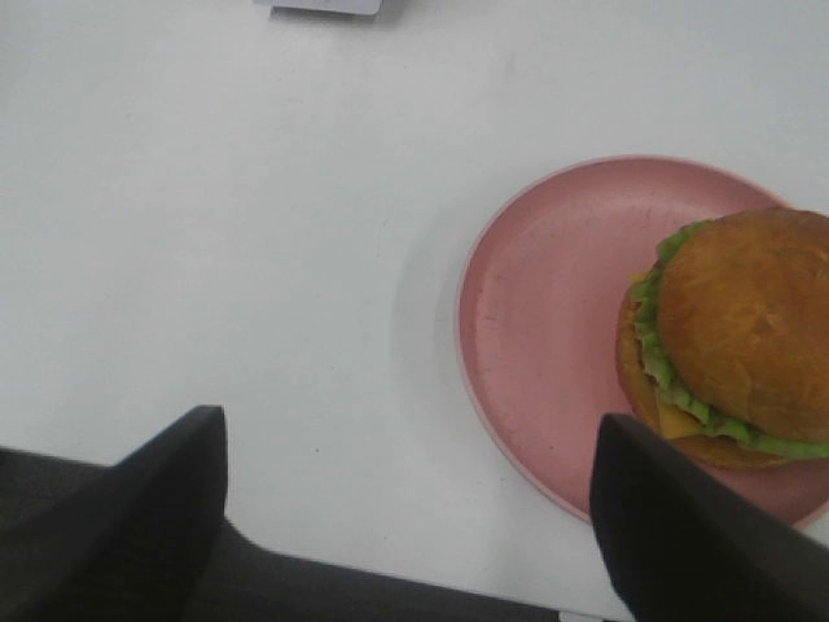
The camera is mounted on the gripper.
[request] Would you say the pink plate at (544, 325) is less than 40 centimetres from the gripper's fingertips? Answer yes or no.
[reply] yes
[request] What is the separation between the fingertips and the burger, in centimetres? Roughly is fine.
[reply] 16
